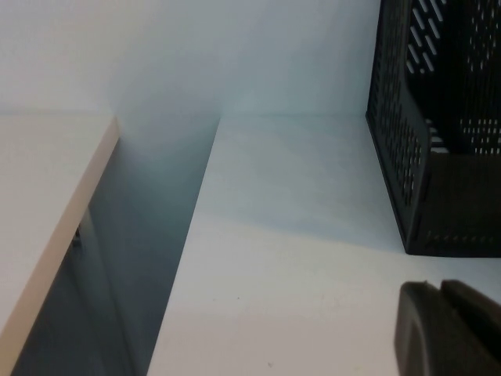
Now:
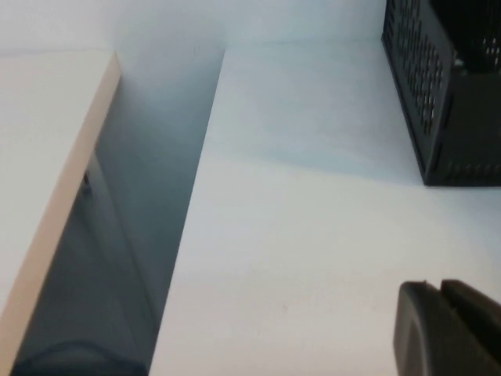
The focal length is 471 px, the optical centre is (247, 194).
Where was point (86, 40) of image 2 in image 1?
[89, 104]
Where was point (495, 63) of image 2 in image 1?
[472, 142]
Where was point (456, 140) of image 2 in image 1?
[434, 213]
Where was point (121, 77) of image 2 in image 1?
[119, 138]
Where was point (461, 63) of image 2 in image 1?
[440, 141]
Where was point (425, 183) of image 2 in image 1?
[406, 251]
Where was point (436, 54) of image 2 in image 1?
[415, 135]
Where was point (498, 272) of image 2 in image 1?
hidden
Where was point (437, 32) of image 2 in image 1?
[416, 115]
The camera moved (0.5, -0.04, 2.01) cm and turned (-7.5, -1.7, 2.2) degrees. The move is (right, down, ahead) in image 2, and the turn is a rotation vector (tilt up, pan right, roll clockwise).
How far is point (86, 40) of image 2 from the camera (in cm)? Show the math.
Same point in image 1: (89, 104)
Lens distortion: small
With the camera's turn undone = (89, 104) rotated by (7.5, 1.7, -2.2) degrees = (95, 45)
Disparity in x = 95 - 86 = 9 px, too small to triangulate
Estimated depth ≈ 61.0 cm
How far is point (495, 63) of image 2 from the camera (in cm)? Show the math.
Same point in image 1: (472, 142)
Lens distortion: small
With the camera's turn undone = (472, 142) rotated by (7.5, 1.7, -2.2) degrees = (492, 68)
Disparity in y = 68 - 63 = 5 px, too small to triangulate
Estimated depth ≈ 50.1 cm
